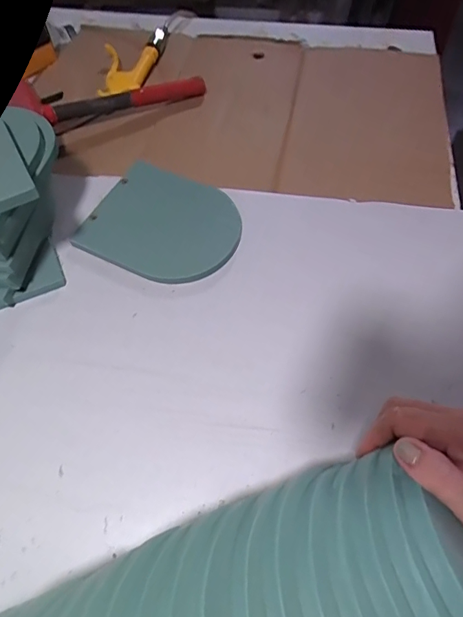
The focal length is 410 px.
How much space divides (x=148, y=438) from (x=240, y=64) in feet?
2.02

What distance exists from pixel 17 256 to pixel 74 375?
133 mm

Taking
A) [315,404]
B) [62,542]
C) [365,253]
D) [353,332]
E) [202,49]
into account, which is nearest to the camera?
[62,542]

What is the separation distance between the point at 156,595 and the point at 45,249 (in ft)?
1.28

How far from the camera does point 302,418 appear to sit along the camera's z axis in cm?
38.0

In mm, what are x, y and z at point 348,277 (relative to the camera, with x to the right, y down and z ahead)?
(133, -36, 471)

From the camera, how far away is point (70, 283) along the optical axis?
0.46m

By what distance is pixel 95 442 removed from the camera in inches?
14.51

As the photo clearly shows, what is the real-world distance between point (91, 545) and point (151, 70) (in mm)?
689

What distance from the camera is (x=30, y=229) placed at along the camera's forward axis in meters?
0.44

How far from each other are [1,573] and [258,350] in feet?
0.91

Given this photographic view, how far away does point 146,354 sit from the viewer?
41.3 centimetres

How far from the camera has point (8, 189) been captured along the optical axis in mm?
359

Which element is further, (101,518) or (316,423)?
(316,423)

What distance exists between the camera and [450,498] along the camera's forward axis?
225mm

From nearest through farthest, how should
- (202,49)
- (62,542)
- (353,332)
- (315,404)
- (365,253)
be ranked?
(62,542), (315,404), (353,332), (365,253), (202,49)

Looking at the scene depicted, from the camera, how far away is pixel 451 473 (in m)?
0.23

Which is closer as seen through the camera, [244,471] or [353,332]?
[244,471]

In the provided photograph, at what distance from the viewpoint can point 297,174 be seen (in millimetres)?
645

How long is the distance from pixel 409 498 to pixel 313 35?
844 mm

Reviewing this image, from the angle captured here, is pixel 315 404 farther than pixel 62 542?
Yes

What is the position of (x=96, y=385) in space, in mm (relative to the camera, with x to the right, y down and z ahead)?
(-129, 73, 397)

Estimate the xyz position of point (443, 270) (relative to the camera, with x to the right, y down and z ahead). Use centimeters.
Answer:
(24.2, -4.4, 47.3)
